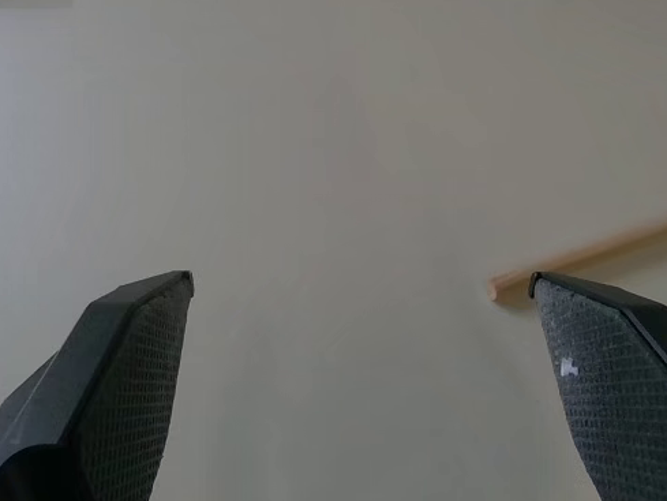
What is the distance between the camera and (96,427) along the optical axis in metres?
0.06

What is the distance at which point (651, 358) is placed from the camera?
0.07 metres

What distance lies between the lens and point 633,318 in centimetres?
7.5

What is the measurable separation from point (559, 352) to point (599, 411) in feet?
0.05

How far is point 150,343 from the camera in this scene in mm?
78

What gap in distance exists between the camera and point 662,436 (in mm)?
68

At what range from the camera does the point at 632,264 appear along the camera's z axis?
19.0 cm

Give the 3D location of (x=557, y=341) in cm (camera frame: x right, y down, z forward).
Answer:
(3.9, 1.6, 9.6)

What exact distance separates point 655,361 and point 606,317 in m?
0.01

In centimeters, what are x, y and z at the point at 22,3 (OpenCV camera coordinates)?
(-16.7, -13.3, 28.2)

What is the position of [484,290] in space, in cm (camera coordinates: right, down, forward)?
(4.9, 1.3, 17.8)

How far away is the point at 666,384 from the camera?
6.7 cm

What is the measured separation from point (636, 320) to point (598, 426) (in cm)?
1.9

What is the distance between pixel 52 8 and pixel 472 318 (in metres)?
0.27

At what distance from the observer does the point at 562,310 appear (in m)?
0.09

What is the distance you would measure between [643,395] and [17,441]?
0.08 m

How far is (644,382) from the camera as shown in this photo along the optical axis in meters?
0.07
